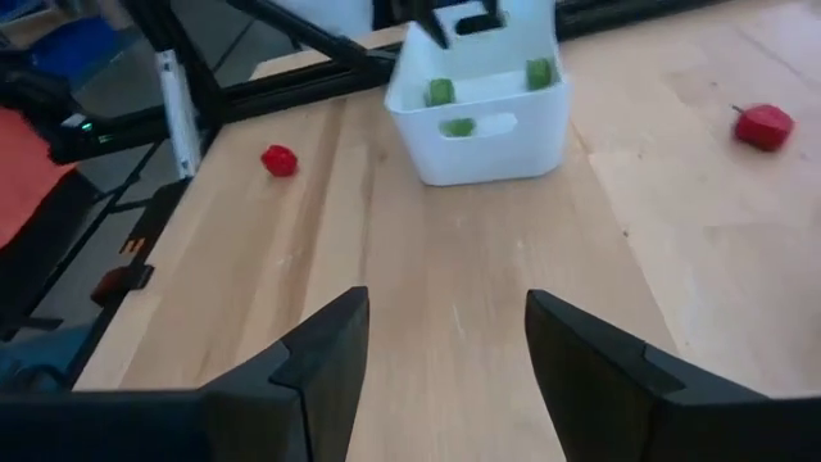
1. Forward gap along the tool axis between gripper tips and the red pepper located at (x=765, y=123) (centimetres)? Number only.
20.8
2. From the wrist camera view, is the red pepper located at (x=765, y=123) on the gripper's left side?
no
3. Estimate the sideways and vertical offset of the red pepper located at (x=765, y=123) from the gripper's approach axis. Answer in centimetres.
24.2 right; 2.6 up
